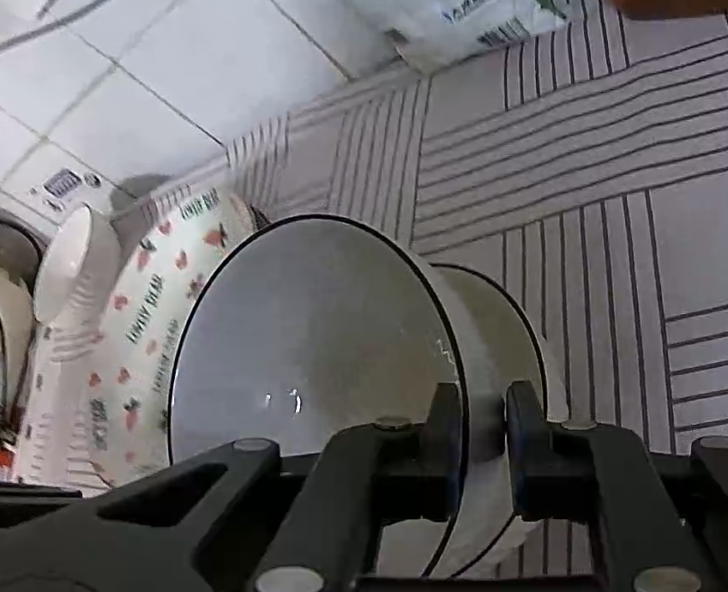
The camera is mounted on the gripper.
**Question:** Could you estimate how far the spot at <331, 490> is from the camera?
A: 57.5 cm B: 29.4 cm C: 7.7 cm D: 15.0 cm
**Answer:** C

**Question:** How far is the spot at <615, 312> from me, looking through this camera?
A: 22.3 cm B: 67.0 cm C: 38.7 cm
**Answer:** A

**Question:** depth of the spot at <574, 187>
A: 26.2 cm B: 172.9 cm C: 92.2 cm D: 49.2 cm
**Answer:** A

